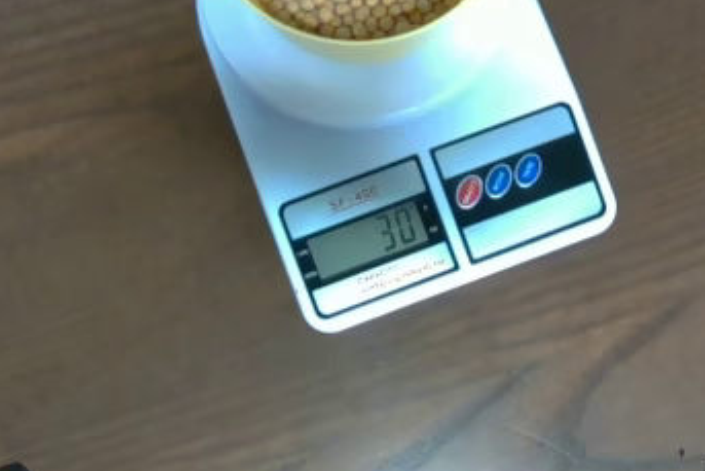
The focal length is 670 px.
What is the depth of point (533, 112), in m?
0.305
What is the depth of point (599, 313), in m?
0.317
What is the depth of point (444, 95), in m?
0.294
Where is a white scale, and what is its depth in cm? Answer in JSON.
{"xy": [424, 157], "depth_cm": 30.3}
